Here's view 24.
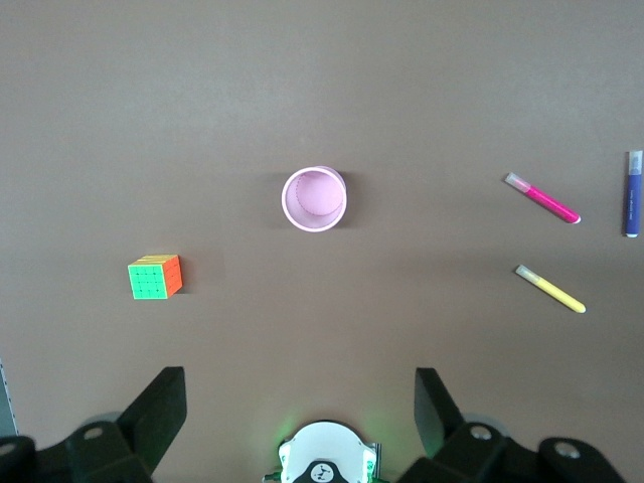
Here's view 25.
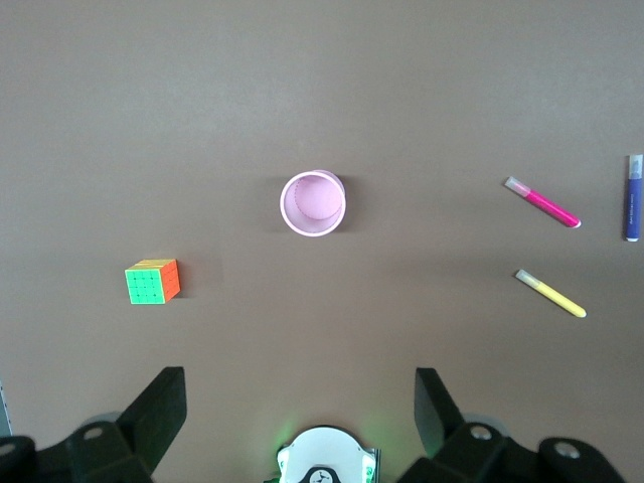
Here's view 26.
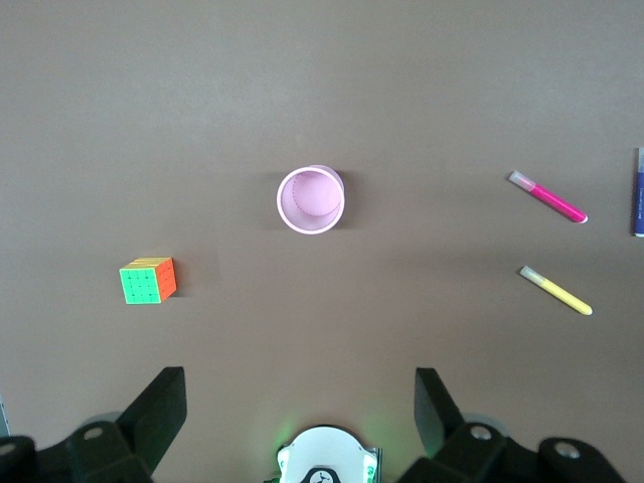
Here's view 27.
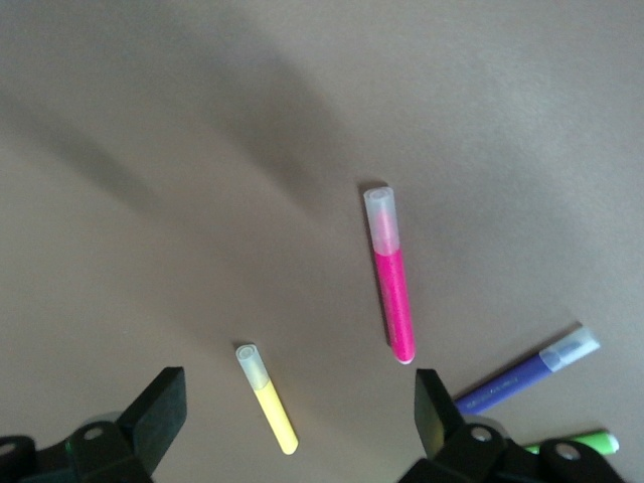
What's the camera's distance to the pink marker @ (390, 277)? 22.8 centimetres.
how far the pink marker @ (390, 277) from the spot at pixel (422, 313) 4.7 centimetres.
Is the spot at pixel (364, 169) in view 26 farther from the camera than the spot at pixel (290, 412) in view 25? No.
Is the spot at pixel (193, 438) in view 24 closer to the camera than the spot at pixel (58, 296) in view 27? No.
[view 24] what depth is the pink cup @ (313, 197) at 63.0 centimetres.
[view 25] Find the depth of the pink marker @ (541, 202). 59.2 centimetres.
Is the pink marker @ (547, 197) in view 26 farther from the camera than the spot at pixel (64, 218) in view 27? Yes.
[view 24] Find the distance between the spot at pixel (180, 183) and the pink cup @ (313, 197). 22.4 centimetres.
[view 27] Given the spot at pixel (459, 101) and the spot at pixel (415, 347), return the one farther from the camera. The spot at pixel (415, 347).
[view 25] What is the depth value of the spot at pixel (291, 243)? 65.0 centimetres.
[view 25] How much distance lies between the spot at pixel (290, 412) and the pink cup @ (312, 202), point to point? 40.1 centimetres.
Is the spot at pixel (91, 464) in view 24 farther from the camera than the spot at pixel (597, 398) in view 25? No.
